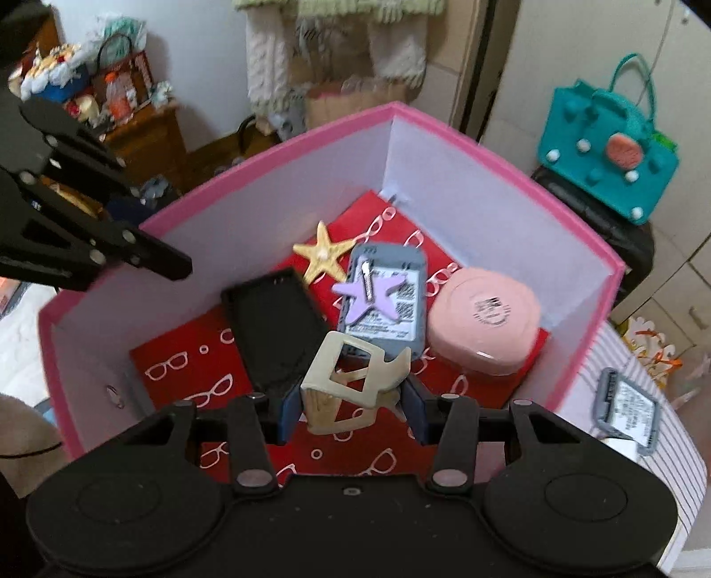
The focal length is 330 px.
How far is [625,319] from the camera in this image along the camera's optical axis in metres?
0.829

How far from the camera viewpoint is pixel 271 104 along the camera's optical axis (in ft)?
2.601

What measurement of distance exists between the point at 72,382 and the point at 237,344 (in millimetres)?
114

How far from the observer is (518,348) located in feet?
0.624

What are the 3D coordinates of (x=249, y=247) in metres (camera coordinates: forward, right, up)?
(0.235, -0.075, 0.045)

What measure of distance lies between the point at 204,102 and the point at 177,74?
7.91 inches

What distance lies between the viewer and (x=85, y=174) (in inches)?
4.98

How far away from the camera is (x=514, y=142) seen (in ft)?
2.550

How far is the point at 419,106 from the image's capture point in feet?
3.466

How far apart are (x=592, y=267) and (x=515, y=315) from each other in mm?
64

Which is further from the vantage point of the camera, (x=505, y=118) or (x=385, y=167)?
(x=505, y=118)

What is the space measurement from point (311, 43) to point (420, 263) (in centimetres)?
134.1

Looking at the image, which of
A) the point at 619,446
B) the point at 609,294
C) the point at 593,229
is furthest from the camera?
the point at 593,229

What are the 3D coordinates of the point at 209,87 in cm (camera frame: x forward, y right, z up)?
(109.7, -61.2, 94.9)

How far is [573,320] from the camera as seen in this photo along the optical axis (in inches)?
7.22

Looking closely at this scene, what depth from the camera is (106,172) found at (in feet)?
0.446

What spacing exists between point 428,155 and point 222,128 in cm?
145.8

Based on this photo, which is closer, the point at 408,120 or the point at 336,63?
the point at 408,120

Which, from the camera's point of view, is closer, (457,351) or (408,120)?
(457,351)

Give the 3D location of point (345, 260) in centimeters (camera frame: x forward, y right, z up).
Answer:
(27.1, -0.5, 3.9)

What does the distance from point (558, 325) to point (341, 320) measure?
16.5 cm

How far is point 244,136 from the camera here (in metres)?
1.393

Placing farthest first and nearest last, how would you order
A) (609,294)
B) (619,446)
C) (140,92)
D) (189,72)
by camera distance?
(189,72) > (140,92) > (619,446) > (609,294)
